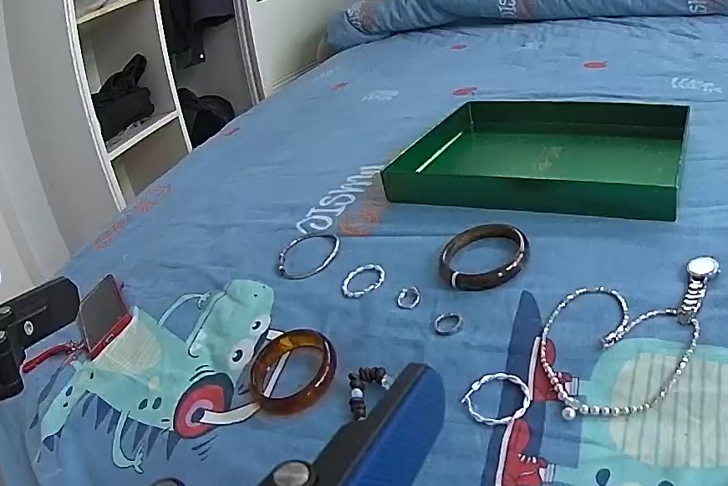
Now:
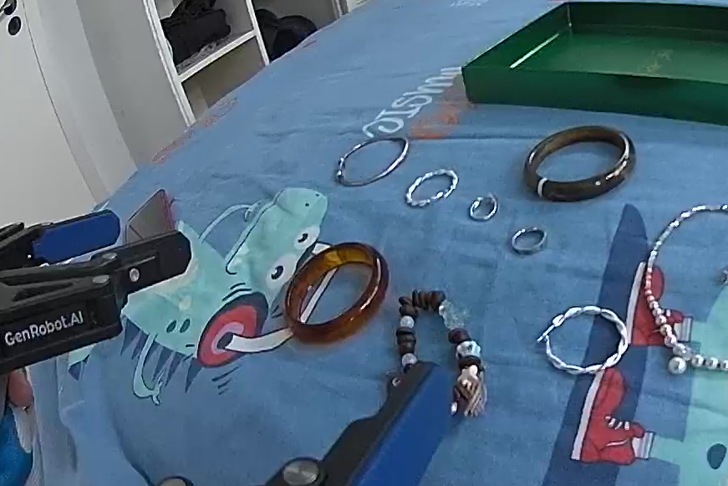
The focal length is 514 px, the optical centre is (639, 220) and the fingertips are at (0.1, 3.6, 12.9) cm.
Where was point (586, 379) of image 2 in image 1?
[501, 428]
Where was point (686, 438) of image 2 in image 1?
[579, 466]
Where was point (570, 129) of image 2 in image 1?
[475, 227]
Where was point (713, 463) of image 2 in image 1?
[600, 483]
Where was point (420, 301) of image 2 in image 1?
[365, 376]
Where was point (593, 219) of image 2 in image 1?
[498, 304]
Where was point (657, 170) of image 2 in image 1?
[547, 261]
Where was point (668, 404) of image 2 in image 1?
[564, 442]
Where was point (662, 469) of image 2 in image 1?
out of view
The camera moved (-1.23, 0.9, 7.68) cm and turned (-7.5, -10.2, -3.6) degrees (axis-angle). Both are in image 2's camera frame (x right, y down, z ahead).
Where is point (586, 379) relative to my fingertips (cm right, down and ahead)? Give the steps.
In image 1: (501, 428)
Lens distortion: too large to triangulate
Estimated depth ≈ 22.2 cm
Right of the camera ≈ -2.4 cm
Down from the camera ≈ 7.1 cm
Offset = (right, down, depth) - fingertips = (-2.4, 7.1, 22.2) - (0.1, 3.6, 12.9) = (-2.5, 3.5, 9.3) cm
Between the fingers? no
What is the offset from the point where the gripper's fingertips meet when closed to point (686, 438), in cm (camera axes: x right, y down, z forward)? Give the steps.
In image 1: (579, 466)
Lens distortion: too large to triangulate
Estimated depth ≈ 19.8 cm
Right of the camera ≈ 2.0 cm
Down from the camera ≈ 9.0 cm
Offset = (right, down, depth) - fingertips = (2.0, 9.0, 19.8) - (0.1, 3.6, 12.9) = (1.9, 5.4, 6.9) cm
Between the fingers? no
